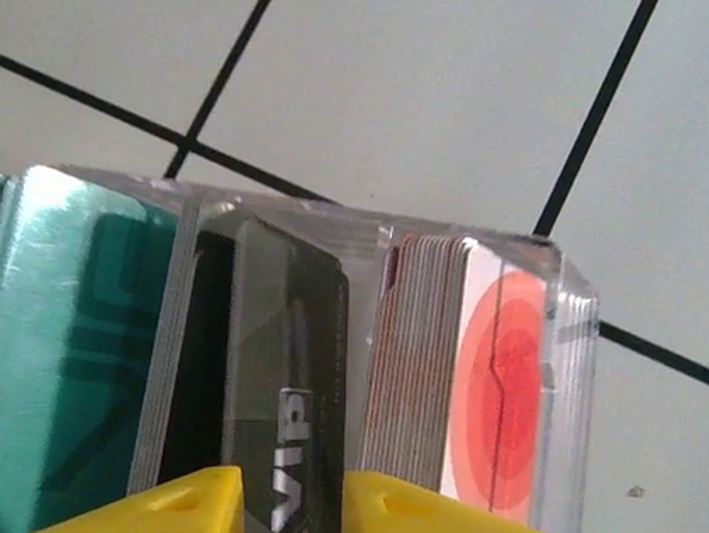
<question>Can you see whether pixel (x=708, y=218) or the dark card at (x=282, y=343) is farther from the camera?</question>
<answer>Pixel (x=708, y=218)</answer>
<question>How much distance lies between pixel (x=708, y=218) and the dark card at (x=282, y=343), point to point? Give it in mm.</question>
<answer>~117 millimeters</answer>
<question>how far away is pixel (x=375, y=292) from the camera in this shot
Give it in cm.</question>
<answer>~12.7 centimeters</answer>
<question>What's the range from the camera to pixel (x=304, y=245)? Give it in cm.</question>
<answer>~12.6 centimeters</answer>
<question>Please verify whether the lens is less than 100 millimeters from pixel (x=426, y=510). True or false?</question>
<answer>True</answer>
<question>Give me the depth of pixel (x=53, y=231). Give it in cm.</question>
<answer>~11.4 centimeters</answer>
